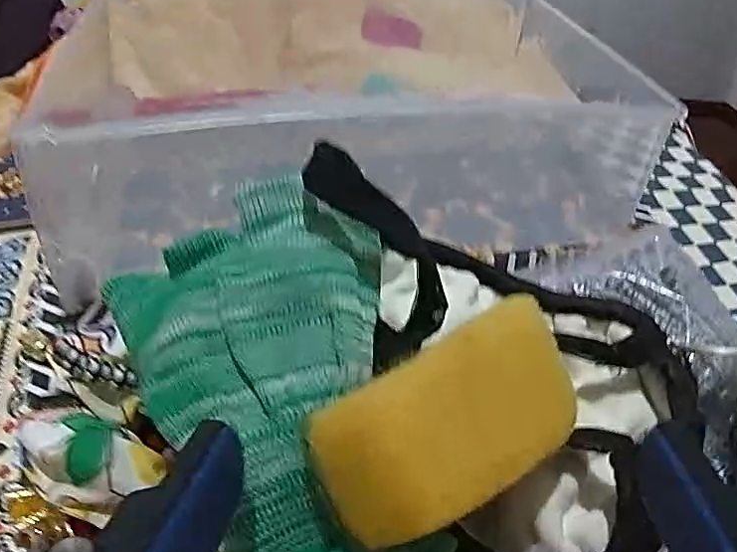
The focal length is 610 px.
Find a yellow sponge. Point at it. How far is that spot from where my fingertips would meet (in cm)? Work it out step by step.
Where the fingertips would meet: at (441, 427), depth ≈ 13.1 cm
Yellow sponge: at (416, 450), depth ≈ 11.3 cm
Ahead = object depth − fingertip depth = 11.3 − 13.1 = -1.8 cm
Right of the fingertips ≈ -0.5 cm
Down from the fingertips ≈ 0.0 cm
Distance = √(ahead² + right² + down²) = √((-1.8)² + (-0.5)² + 0.0²) = 1.9 cm
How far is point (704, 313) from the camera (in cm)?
21.0
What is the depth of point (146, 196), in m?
0.187
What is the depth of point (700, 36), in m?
2.049
